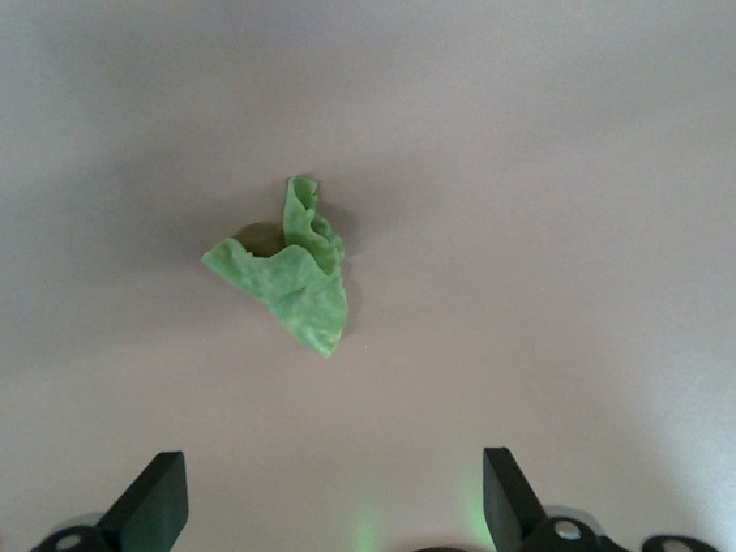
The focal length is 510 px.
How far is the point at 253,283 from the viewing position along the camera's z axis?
345 mm

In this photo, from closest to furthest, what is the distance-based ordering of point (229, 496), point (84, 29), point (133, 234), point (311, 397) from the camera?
point (84, 29)
point (133, 234)
point (311, 397)
point (229, 496)

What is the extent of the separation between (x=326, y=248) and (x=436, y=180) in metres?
0.083

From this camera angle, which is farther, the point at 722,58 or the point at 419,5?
the point at 722,58

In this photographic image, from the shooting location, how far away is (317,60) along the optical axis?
0.278 metres

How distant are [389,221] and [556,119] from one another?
4.80 inches

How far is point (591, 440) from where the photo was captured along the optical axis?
49.6 cm

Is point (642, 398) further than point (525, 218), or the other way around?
point (642, 398)

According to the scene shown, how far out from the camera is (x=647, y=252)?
1.215 ft

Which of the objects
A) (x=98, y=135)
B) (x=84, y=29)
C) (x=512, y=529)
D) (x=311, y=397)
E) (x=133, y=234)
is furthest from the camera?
(x=311, y=397)

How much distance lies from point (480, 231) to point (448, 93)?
3.93 inches

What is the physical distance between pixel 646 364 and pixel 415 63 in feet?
1.095

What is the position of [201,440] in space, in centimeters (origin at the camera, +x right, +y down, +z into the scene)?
(-14.9, 14.7, 45.1)

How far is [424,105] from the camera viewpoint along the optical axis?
0.974 ft

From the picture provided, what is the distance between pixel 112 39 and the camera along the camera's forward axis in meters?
0.265

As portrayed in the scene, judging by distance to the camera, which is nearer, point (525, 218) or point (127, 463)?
point (525, 218)

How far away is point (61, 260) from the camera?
33.8 cm

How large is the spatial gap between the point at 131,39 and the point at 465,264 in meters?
0.249

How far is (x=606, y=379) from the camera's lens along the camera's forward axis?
0.446m

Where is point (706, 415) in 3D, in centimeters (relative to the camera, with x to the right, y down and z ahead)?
(33.1, 13.7, 48.9)

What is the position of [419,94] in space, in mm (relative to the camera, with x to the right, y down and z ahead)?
(30, -106, 293)

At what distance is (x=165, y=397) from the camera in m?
0.417

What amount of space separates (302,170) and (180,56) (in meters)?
0.091
